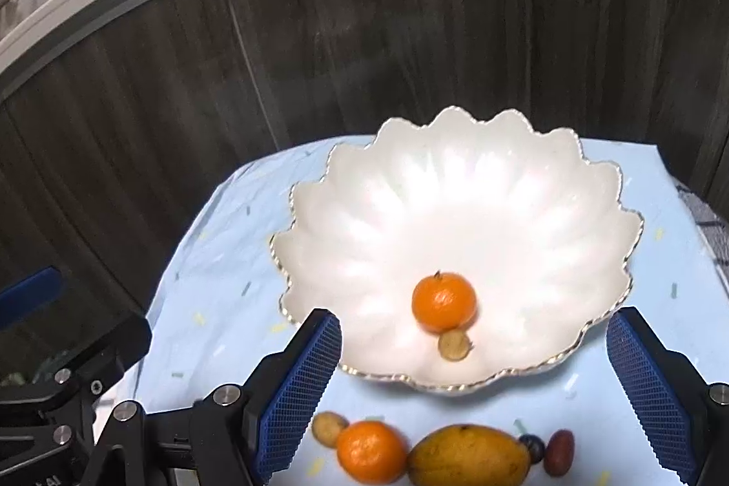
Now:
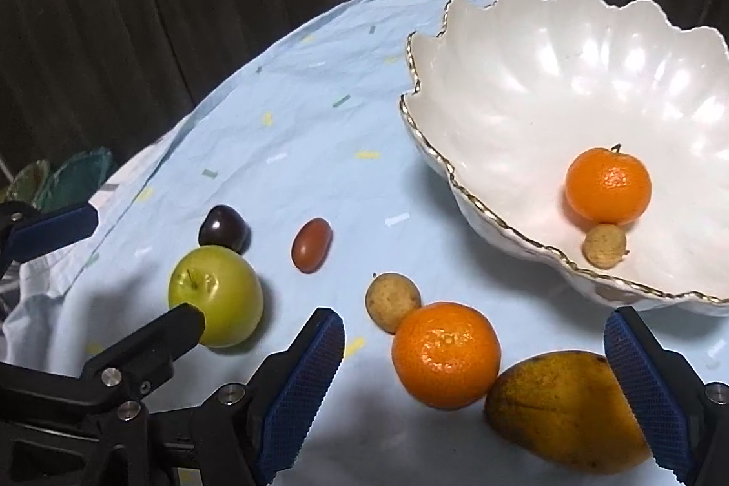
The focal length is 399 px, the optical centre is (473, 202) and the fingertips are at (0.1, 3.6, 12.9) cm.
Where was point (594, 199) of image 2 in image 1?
[433, 317]
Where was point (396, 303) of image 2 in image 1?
[330, 431]
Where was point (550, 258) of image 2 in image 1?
[402, 381]
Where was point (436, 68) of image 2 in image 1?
[298, 253]
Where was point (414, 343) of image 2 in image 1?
[348, 451]
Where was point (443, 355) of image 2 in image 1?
[367, 453]
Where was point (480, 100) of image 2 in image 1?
[340, 258]
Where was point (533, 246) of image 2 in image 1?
[387, 378]
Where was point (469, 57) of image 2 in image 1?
[321, 227]
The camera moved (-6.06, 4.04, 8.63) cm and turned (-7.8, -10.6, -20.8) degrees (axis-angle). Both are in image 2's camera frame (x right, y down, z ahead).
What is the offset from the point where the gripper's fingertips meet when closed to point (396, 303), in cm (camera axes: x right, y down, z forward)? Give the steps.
Same point in image 1: (330, 431)
Lens distortion: too large to triangulate
Depth by eye ≈ 17.2 cm
Right of the camera ≈ -3.4 cm
Down from the camera ≈ 4.5 cm
From the fingertips = (right, down, depth) - fingertips = (-3.4, 4.5, 17.2) - (0.1, 3.6, 12.9) = (-3.5, 0.9, 4.3) cm
Between the fingers? no
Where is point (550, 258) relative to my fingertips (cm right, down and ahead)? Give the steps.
Same point in image 1: (402, 381)
Lens distortion: too large to triangulate
Depth by eye ≈ 14.9 cm
Right of the camera = (x - centre x) * depth / focal length = (550 - 473) * 14.9 / 399 = 2.9 cm
Down from the camera = (y - centre y) * depth / focal length = (258 - 202) * 14.9 / 399 = 2.1 cm
From the fingertips = (right, down, depth) - fingertips = (2.9, 2.1, 14.9) - (0.1, 3.6, 12.9) = (2.8, -1.5, 2.0) cm
Between the fingers? no
